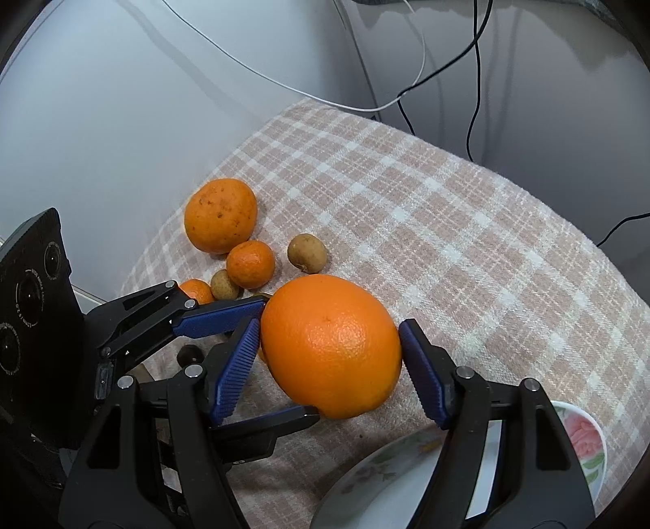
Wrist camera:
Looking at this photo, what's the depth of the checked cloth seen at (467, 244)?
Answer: 15.2 cm
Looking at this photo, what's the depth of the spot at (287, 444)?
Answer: 13.2 cm
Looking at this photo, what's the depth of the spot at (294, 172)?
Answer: 24.6 cm
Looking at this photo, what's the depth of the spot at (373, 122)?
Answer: 24.0 cm
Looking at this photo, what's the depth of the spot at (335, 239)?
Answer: 19.2 cm
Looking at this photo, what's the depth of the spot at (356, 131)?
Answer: 24.2 cm
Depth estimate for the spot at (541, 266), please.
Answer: 12.4 cm
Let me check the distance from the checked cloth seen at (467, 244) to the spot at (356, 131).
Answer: 16.8 cm
